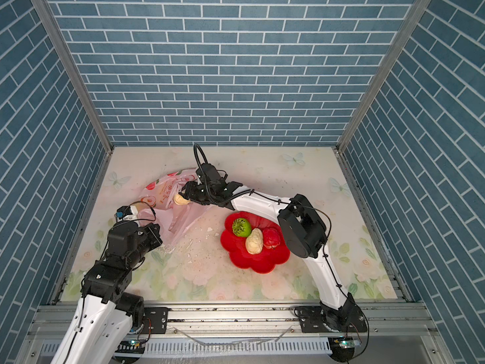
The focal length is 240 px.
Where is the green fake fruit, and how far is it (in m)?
(242, 227), 0.878 m
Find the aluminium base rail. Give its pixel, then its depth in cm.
(232, 334), 73.3 cm
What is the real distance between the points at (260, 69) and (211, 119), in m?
0.317
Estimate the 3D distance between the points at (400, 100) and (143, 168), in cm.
107.2
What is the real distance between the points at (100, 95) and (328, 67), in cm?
93.6
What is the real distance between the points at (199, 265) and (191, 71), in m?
0.735
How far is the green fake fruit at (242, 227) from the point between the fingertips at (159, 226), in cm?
29.4
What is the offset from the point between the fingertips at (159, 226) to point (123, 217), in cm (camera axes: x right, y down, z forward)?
-7.2, -5.1, -11.4
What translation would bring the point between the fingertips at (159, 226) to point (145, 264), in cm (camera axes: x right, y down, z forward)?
-7.0, 15.6, 8.9
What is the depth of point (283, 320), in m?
0.768
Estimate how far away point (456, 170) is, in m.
0.673
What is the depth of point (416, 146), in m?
0.805
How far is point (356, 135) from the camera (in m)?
1.166
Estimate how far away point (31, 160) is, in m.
0.743
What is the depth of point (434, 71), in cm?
74.4
